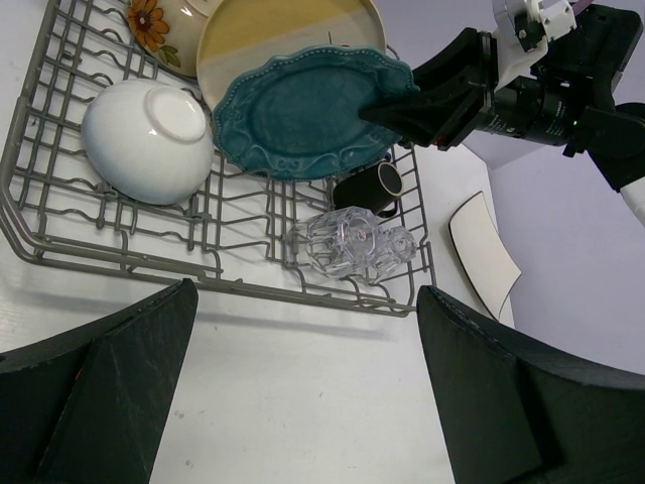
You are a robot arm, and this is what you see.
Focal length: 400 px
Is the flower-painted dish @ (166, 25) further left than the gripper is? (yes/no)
yes

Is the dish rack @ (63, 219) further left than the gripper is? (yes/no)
yes

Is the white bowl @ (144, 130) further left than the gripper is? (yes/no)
yes

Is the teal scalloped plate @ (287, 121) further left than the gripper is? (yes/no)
yes

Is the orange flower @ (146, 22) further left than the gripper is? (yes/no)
yes

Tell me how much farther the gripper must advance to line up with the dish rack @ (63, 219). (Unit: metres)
That'd be 0.141 m.

